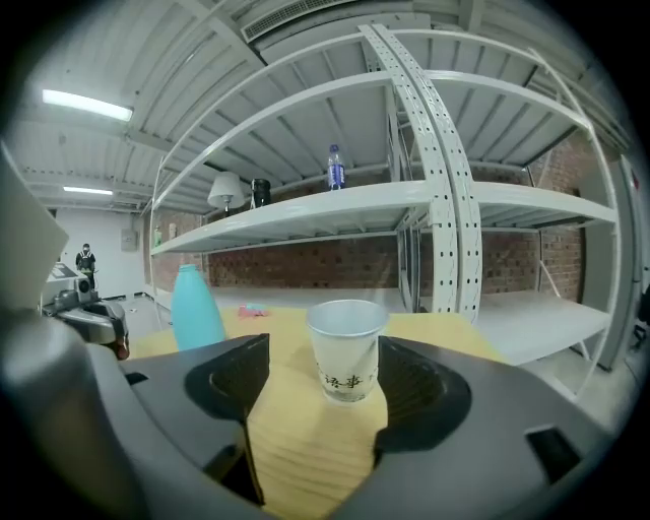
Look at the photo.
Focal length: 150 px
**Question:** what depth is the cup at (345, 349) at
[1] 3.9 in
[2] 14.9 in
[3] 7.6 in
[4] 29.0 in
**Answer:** 1

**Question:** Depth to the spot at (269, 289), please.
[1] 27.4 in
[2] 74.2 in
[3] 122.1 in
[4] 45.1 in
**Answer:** 4

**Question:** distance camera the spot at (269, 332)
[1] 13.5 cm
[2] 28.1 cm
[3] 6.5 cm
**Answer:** 2

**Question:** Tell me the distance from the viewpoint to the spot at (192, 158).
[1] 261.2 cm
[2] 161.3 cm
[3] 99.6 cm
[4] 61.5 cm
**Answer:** 3

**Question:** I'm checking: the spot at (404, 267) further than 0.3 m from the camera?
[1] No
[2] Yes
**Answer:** 2

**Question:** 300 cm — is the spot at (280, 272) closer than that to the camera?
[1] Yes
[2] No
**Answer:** 1

